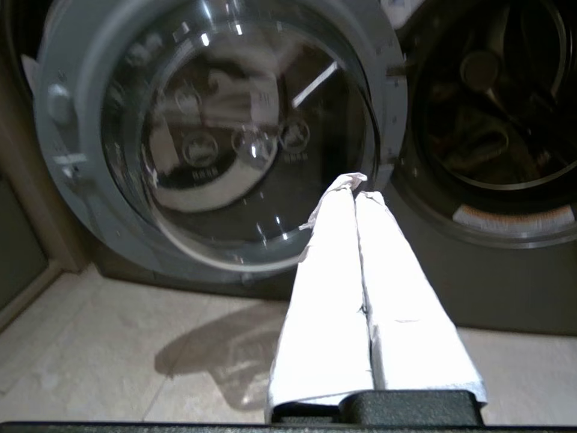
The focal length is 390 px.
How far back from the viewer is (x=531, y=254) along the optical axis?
0.80m

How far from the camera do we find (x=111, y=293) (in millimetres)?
1192

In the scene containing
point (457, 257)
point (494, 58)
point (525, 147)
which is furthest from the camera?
point (457, 257)

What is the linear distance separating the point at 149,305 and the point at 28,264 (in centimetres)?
35.2

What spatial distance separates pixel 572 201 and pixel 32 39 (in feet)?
3.71

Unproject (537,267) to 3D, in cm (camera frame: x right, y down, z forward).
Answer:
(55.6, 11.4, 82.4)

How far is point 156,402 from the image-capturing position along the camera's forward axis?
89.7 centimetres

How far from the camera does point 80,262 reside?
123.5 cm

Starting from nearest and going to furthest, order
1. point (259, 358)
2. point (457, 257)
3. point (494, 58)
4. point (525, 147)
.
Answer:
point (494, 58) → point (525, 147) → point (457, 257) → point (259, 358)

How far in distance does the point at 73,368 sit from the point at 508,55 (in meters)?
1.17

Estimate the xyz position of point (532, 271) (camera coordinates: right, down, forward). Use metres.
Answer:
(0.550, 0.124, 0.834)

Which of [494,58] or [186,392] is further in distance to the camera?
[186,392]

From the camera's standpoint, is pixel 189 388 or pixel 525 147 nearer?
pixel 525 147

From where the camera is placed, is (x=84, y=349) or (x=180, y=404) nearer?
(x=180, y=404)

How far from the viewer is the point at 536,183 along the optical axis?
31.56 inches

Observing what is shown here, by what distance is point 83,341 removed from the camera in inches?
41.29

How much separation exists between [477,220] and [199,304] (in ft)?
2.55

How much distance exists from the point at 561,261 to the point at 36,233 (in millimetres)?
1363

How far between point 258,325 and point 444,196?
0.59 metres

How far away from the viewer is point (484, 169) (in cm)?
80.9

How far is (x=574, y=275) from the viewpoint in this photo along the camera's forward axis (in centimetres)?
81.8

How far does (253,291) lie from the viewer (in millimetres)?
1105

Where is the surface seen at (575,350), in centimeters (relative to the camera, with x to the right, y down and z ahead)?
(72.0, 33.8, 91.2)
